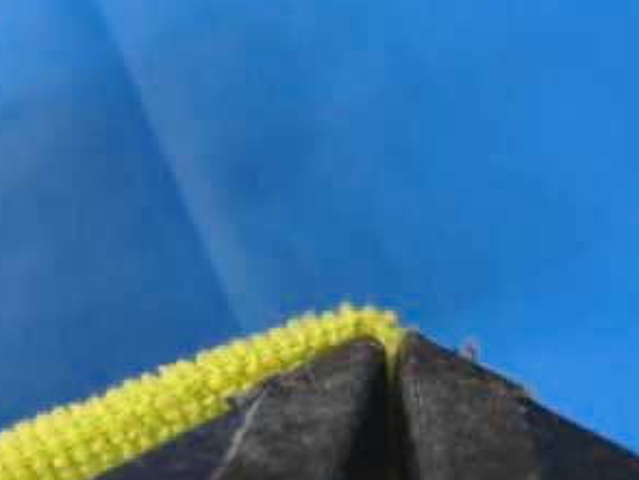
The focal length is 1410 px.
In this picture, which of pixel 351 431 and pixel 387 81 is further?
pixel 387 81

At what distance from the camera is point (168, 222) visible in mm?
348

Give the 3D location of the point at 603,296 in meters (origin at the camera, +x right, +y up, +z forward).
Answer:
(0.070, -0.014, 0.346)

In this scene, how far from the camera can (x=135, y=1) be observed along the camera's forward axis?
372 mm

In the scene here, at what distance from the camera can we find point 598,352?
1.114 ft

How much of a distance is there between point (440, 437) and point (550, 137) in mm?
258

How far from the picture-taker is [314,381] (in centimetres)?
13.2

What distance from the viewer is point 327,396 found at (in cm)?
12.6

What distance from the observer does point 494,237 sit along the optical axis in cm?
35.1

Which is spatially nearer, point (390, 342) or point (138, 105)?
point (390, 342)

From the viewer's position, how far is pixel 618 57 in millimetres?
373

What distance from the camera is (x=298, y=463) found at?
10.6 centimetres

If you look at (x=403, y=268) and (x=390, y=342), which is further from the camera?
(x=403, y=268)

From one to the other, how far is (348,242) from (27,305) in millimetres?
78

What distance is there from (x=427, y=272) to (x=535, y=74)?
0.064m

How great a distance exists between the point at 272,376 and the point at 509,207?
0.217 m

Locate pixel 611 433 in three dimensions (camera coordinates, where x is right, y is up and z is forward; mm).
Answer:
(70, -46, 332)

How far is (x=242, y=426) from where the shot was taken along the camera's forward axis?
115 mm

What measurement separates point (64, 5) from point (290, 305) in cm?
10.0

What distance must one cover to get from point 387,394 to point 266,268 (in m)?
0.205

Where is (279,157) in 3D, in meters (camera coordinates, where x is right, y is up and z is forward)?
(-0.010, 0.021, 0.356)
